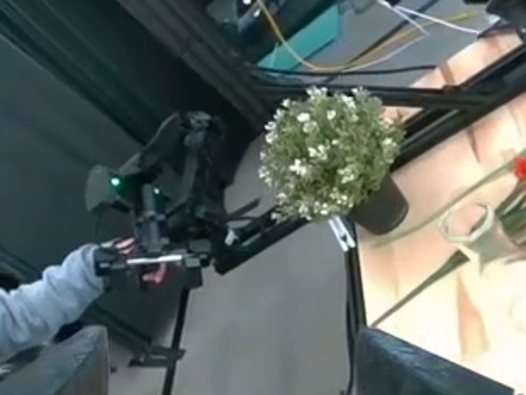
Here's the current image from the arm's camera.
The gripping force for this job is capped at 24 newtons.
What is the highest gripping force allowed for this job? 24 newtons
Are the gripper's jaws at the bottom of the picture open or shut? Open
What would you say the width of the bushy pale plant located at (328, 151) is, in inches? roughly 6.5 in
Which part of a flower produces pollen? The anther, part of the stamen
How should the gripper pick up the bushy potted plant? Grip it gently by the sides of its dark pot, so the leaves and flowers aren't crushed.
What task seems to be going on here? Handling or arranging plants and flowers
